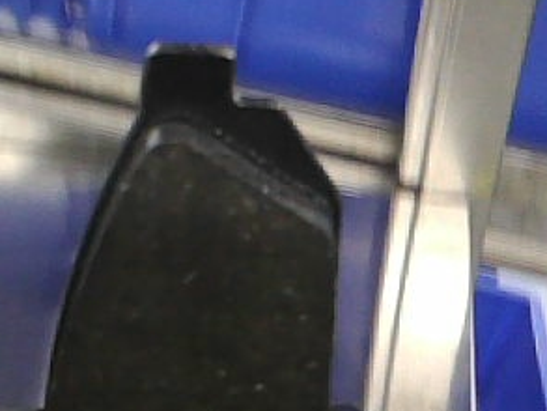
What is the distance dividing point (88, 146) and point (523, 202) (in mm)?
323

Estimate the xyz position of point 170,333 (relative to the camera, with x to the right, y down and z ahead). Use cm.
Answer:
(-1.2, 1.5, 10.9)

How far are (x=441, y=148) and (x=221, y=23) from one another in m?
0.20

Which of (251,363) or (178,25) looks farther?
(178,25)

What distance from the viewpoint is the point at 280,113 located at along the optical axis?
12.0 cm

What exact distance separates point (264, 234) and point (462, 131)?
530mm

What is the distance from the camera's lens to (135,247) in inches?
4.22

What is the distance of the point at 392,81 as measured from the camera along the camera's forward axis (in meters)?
0.71

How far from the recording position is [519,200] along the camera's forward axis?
0.70 m

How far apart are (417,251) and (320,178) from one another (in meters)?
0.49

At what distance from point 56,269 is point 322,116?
0.765 ft

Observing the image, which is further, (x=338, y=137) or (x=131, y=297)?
(x=338, y=137)

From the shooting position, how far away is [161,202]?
107mm

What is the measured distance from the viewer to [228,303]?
0.11 meters

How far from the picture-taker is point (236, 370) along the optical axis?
0.362 ft

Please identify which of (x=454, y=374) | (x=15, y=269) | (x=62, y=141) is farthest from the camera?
(x=62, y=141)

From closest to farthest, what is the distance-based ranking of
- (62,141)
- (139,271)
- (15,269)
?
1. (139,271)
2. (15,269)
3. (62,141)

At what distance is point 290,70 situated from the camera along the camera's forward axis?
28.29 inches

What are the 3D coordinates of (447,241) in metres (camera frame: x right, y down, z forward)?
(0.109, 0.024, 0.603)

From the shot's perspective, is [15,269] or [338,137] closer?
[15,269]

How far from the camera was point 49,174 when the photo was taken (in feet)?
2.13

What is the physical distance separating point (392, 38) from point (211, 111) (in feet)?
1.95

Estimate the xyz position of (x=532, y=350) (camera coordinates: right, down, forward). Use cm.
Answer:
(31.7, 18.0, 117.7)
